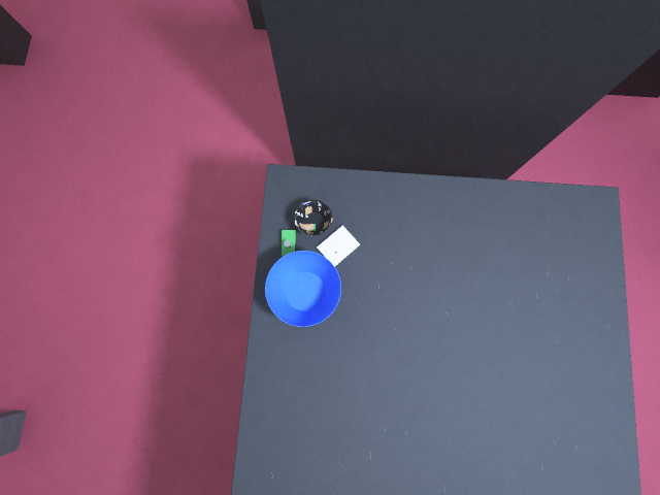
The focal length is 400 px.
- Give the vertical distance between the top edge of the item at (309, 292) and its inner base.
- ~0.084 meters
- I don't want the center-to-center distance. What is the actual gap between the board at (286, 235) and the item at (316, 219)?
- ~0.017 meters
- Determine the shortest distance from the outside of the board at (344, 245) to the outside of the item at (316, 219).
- ~0.021 meters
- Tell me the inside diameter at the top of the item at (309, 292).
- ~0.174 meters
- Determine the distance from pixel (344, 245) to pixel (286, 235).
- ~0.153 meters
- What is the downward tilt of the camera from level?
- ~78°
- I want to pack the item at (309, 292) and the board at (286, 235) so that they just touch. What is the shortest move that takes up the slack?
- ~0.031 meters
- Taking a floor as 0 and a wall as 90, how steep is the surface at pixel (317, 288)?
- ~0°
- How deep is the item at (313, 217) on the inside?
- ~0.045 meters
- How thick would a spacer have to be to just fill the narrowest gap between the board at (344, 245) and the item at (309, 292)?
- ~0.034 meters
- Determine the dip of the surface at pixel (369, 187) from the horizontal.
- ~0°
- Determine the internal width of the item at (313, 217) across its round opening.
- ~0.090 meters
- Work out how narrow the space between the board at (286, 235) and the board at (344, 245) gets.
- ~0.055 meters
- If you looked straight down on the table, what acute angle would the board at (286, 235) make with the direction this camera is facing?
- ~0°
